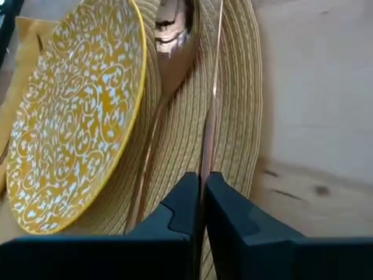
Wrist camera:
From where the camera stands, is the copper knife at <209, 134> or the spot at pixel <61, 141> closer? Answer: Pretty sure it's the copper knife at <209, 134>.
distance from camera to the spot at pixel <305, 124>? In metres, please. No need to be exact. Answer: Roughly 0.11 metres.
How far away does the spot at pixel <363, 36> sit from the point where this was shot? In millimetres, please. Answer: Roughly 100 millimetres.
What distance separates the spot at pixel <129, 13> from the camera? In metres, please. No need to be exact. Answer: That's 0.19 metres.
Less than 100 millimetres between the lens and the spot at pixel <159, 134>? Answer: No.
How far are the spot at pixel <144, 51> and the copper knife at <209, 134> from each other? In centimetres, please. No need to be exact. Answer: About 7 centimetres.
